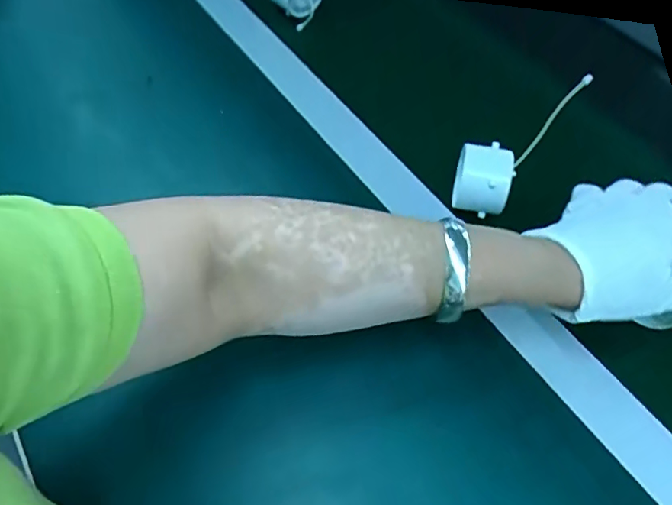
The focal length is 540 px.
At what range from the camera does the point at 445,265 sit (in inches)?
12.40

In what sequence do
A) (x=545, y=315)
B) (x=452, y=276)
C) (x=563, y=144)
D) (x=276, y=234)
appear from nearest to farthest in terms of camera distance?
(x=276, y=234) < (x=452, y=276) < (x=545, y=315) < (x=563, y=144)

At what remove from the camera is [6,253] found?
19.9 centimetres

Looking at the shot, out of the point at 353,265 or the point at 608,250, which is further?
the point at 608,250

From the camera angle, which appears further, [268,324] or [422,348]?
[422,348]

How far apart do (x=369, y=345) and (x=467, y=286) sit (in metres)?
0.071

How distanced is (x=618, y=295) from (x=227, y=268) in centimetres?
22.7

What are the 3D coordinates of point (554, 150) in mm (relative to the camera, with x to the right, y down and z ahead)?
(176, -82, 435)

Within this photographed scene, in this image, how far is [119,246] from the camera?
22.5 cm

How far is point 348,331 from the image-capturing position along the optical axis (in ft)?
1.096

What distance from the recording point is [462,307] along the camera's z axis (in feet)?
1.065

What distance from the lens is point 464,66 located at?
46.30 inches

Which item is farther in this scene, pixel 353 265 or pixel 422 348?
pixel 422 348

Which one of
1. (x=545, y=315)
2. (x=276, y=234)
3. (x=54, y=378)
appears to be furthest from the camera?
(x=545, y=315)

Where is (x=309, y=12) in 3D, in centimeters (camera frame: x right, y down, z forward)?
(-3.2, -29.1, 65.9)

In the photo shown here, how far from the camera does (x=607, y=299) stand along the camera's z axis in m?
0.318

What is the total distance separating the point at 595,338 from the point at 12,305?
52.0 centimetres

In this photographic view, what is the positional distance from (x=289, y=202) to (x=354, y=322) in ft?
0.273

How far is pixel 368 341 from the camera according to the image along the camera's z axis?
0.339m

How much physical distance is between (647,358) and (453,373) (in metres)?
0.307

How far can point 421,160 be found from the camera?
1.394 metres

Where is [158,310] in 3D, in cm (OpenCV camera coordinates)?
(-9.1, 3.0, 27.9)

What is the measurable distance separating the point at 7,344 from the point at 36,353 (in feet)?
0.040
